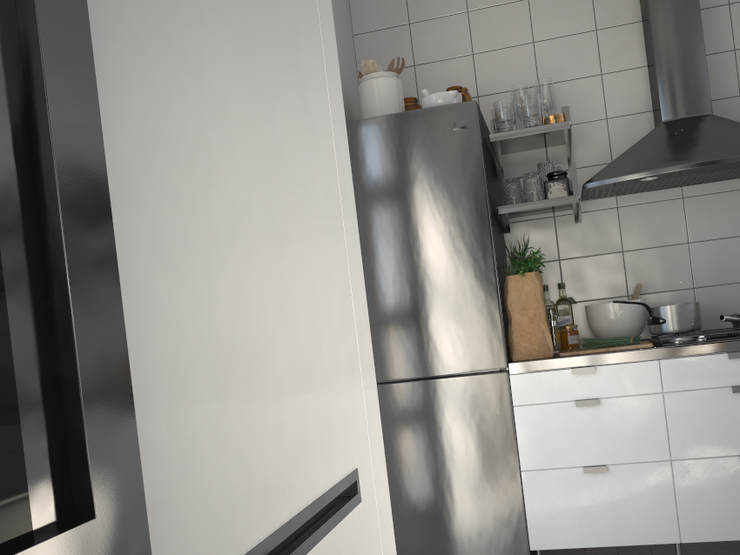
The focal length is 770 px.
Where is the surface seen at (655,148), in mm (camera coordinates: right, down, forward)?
(1096, -495, 2980)

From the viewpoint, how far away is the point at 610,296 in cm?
332

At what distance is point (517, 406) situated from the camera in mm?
2760

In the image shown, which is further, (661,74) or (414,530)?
(661,74)

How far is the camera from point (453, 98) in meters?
2.97

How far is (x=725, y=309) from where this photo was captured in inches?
126

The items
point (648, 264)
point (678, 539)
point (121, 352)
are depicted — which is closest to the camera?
point (121, 352)

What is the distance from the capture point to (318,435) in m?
0.87

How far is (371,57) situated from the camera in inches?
143

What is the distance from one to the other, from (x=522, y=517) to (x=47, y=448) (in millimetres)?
2540

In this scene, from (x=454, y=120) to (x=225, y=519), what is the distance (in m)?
2.39

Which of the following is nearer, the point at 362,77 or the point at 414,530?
the point at 414,530

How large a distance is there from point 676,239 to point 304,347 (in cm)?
277

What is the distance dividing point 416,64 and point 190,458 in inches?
126

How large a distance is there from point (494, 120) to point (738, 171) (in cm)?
98

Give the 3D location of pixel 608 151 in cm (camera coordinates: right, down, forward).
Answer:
(103, -54, 335)

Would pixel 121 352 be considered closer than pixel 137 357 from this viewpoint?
Yes

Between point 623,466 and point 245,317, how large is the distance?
2278mm

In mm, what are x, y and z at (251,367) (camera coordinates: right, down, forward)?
(-110, 84, 716)

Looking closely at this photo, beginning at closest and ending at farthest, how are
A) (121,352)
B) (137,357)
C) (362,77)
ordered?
(121,352) → (137,357) → (362,77)

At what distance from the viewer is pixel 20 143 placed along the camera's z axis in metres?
0.45

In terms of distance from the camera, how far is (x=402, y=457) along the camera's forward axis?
2.83 metres

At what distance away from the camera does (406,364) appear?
9.32 ft
